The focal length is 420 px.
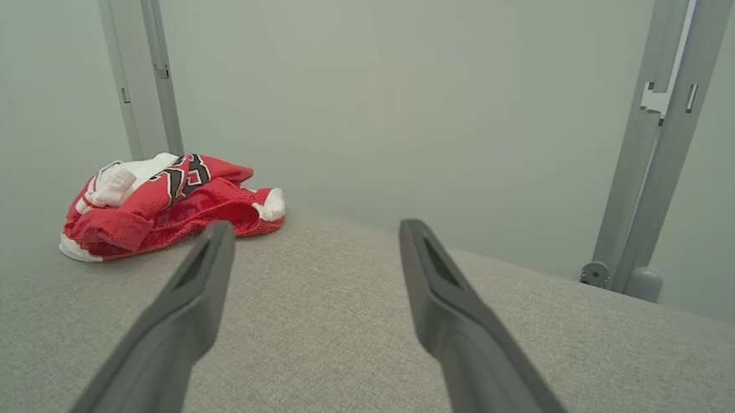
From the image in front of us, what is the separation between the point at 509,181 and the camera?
64.6 cm

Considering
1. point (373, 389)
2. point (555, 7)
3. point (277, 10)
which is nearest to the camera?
point (373, 389)

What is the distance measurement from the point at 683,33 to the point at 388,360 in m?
0.477

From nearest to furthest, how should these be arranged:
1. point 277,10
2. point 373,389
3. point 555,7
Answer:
point 373,389, point 555,7, point 277,10

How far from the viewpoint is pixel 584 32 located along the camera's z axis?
52.6 cm

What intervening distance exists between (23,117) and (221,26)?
0.403 meters

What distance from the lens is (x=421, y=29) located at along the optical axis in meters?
0.608

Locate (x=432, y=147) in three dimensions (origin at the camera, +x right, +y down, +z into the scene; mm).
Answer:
(100, -92, 675)

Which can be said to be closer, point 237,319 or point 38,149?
point 237,319

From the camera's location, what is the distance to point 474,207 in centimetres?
68.6

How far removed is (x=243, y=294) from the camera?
34.3cm

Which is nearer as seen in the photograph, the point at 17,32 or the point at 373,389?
the point at 373,389

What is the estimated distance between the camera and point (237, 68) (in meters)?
0.787

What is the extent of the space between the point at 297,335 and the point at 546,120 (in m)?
0.455

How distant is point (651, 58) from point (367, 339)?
18.19 inches

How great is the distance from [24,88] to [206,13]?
36.4 centimetres

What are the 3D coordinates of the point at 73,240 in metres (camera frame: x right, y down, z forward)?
(-0.287, 0.034, 0.366)

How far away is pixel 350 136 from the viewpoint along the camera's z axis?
73.2 cm

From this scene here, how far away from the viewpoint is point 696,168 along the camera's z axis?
0.544 m

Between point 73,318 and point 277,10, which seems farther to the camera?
point 277,10

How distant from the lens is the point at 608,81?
0.538 m

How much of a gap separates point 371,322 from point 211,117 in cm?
70.4

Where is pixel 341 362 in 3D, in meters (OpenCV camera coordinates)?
(-0.018, 0.106, 0.281)
